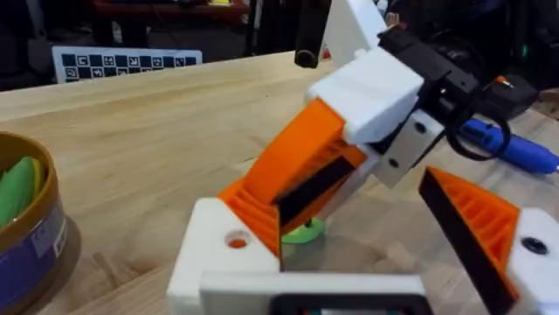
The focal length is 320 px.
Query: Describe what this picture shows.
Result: A white and orange robot gripper is seen up close over a light wooden table, with a round container on the left, a patterned board at the back and a blue object on the right.
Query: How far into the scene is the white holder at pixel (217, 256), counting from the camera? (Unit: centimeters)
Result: That's 10.9cm.
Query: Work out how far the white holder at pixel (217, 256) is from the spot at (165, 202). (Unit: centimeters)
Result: That's roughly 27.9cm.
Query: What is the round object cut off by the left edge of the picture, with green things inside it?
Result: A round container
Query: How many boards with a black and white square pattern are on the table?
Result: There is one patterned board.
